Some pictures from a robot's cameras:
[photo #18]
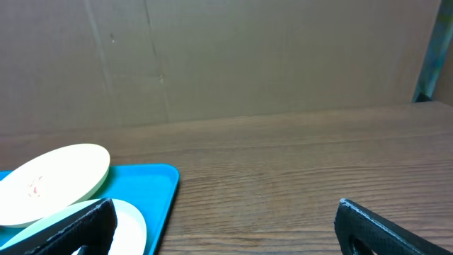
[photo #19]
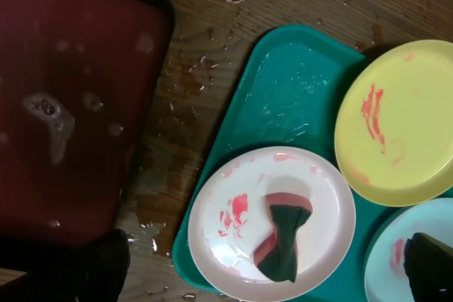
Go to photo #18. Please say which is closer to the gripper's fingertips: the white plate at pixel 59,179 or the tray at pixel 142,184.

The tray

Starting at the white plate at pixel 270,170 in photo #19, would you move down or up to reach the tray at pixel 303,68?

Up

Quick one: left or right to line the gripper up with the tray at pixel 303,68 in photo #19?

Right

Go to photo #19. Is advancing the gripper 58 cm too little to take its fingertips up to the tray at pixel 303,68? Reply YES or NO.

NO

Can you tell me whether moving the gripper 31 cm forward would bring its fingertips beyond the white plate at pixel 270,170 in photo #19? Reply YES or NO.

YES

